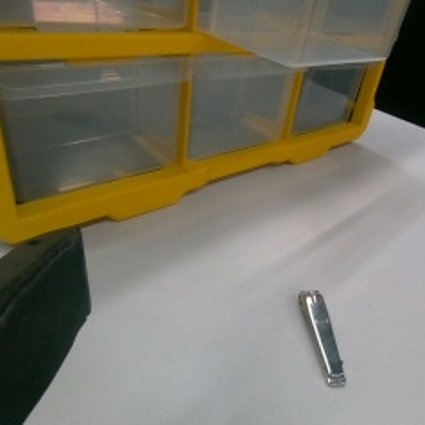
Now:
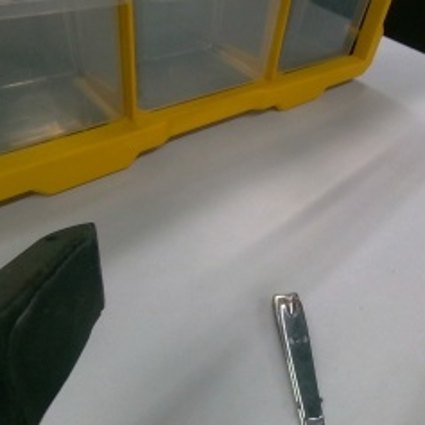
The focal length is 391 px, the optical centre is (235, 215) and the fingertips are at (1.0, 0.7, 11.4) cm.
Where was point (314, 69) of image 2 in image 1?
[320, 132]
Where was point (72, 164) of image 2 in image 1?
[135, 197]
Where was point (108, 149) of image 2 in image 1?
[162, 187]
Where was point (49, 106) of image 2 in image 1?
[117, 155]
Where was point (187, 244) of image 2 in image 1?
[226, 258]
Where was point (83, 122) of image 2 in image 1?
[143, 167]
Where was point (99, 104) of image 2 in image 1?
[154, 154]
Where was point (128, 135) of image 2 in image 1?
[178, 176]
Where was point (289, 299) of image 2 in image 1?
[312, 293]
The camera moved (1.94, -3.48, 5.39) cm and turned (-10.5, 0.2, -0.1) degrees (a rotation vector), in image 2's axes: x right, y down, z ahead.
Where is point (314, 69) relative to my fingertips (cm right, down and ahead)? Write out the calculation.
In image 1: (320, 132)
Lens distortion: small, but the parallax is too slight for a reliable depth
Depth by eye ~ 33.5 cm
Right of the camera ~ 6.9 cm
Down from the camera ~ -12.6 cm
Offset = (right, down, depth) - fingertips = (6.9, -12.6, 33.5) - (1.0, 0.7, 11.4) = (5.9, -13.3, 22.1) cm
Between the fingers? no
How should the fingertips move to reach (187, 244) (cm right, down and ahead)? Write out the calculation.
In image 1: (226, 258)
Lens distortion: small
Corrected for the turn = (226, 258) rotated by (10.5, -0.2, 0.1) degrees = (225, 186)
Shift in y = 186 - 244 = -58 px
Pixels from centre = 186 - 215 = -29 px
Depth = (focal length * move down - pixels from centre * move ahead) / shift = (391 * (-3.48) - (-29) * 5.39) / (-58) = (-1360.68 - (-156.31)) / (-58) = -1204.37 / (-58) = 20.8 cm
Right of the camera = (x - centre x) * depth / focal length = (187 - 235) * 20.8 / 391 = -2.6 cm
Down from the camera = (y - centre y) * depth / focal length = (244 - 215) * 20.8 / 391 = 1.5 cm
Offset = (right, down, depth) - fingertips = (-2.6, 1.5, 20.8) - (1.0, 0.7, 11.4) = (-3.6, 0.8, 9.4) cm
Between the fingers? no
